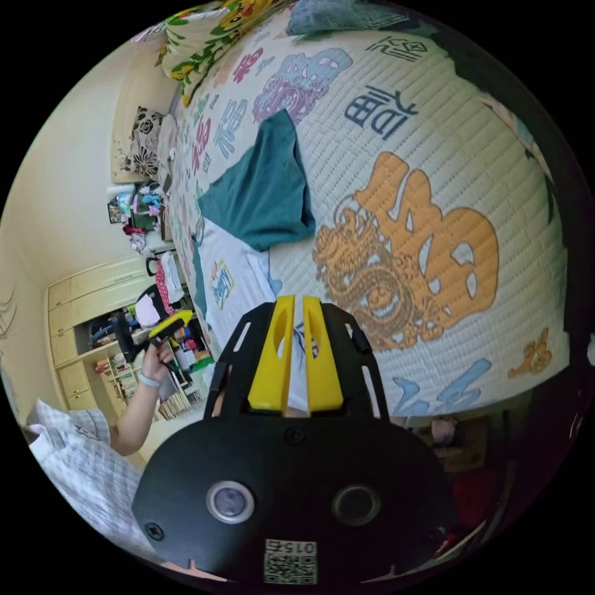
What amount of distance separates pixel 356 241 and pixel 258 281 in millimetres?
199

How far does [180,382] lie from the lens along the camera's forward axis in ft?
6.270

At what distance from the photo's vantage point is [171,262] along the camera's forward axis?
4.399ft

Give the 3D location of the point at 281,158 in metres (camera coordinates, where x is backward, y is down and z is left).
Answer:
(-0.184, -0.189, 0.024)

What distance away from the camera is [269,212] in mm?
230

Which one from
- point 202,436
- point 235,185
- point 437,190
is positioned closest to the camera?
point 202,436

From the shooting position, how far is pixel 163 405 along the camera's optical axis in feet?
5.302

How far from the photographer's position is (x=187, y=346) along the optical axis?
229.5 centimetres

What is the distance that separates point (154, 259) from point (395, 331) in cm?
206.7

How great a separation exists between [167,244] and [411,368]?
7.717ft

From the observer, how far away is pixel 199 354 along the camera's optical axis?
2356mm

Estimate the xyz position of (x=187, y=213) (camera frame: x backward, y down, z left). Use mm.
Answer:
(-591, -370, 471)

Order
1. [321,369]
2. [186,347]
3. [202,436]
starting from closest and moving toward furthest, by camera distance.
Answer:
[202,436], [321,369], [186,347]

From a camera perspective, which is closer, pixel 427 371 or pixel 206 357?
pixel 427 371

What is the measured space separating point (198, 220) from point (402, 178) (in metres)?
0.579

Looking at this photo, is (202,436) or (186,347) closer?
(202,436)

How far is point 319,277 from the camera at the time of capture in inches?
8.25

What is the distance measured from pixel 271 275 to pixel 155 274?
1.978m

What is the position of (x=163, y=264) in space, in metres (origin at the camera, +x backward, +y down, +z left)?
(-1.361, -0.351, 1.303)

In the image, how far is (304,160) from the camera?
0.167 m

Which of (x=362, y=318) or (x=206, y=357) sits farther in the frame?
(x=206, y=357)

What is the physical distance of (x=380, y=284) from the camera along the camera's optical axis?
158 millimetres

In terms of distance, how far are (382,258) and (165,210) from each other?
1762mm
